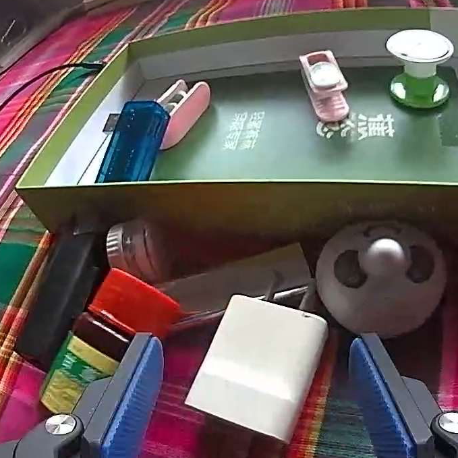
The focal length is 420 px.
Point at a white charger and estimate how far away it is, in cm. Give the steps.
Pixel: (258, 372)
Endpoints: (210, 344), (311, 385)
Apparent size = sqrt((311 - 210)**2 + (385 - 344)**2) = 109 px
True size ~ 3.3 cm
Depth = focal length * true size / apparent size = 420 * 3.3 / 109 = 12.7 cm
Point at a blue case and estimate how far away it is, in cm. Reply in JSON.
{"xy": [134, 140], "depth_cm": 19.7}
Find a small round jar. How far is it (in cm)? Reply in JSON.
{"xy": [137, 248], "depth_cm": 15.4}
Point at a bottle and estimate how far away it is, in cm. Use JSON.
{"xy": [103, 336], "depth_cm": 12.2}
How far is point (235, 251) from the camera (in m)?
0.167
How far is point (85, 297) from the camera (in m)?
0.156
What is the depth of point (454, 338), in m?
0.129
